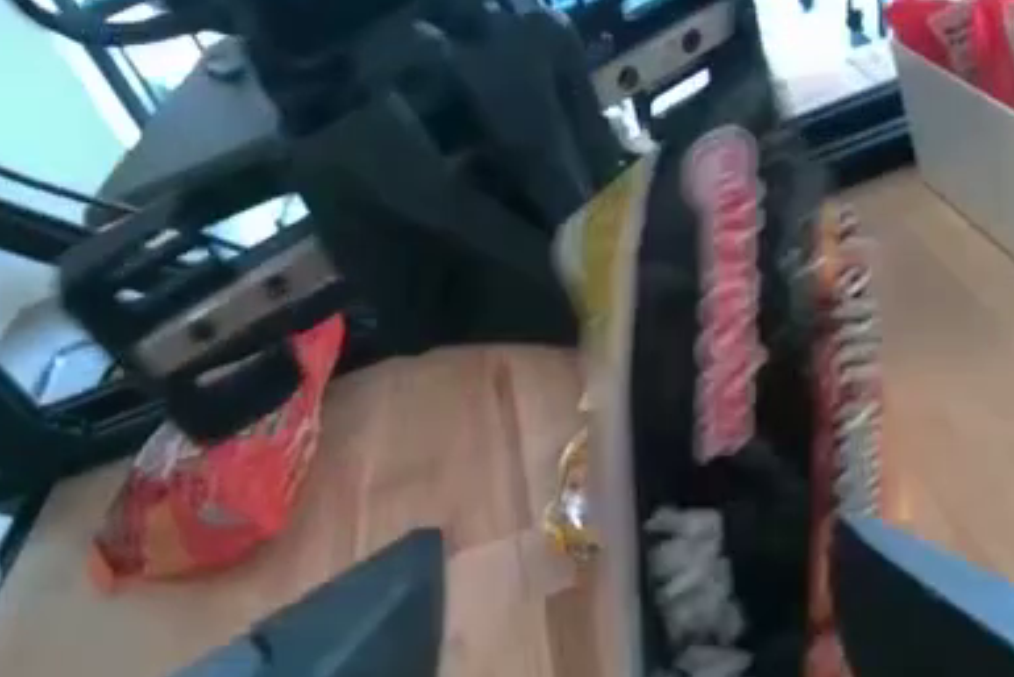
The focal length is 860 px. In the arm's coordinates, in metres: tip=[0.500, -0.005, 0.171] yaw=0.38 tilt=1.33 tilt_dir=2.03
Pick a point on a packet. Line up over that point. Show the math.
Packet: pixel (741, 457)
Spot straight below the gripper: (695, 674)
Error right in the image ≈ 0.014 m
Error up in the image ≈ 0.019 m
Image right, in the arm's axes = (cos(yaw), sin(yaw)) = (cos(0.38), sin(0.38)) = (0.929, 0.371)
Image up, in the arm's axes = (-sin(yaw), cos(yaw)) = (-0.371, 0.929)
Move = error right · image right + error up · image up = 0.014 · (0.929, 0.371) + 0.019 · (-0.371, 0.929) = (0.006, 0.023) m
New position = tip + move = (0.500, -0.005) + (0.006, 0.023) = (0.506, 0.018) m
Length of the move = √(0.006² + 0.023²) = 0.024 m
Lined up before moving (within 0.02 m)? 0.024 ≥ 0.02, so no
